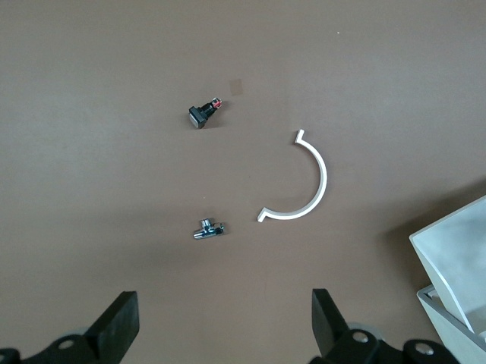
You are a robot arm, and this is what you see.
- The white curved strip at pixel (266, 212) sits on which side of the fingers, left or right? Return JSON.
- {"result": "right"}
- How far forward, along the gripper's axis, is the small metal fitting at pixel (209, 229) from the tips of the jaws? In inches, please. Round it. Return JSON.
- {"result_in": 16}
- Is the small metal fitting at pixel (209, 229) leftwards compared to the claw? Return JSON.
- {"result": true}
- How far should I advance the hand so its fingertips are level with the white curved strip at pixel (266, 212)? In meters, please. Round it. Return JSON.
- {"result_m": 0.41}
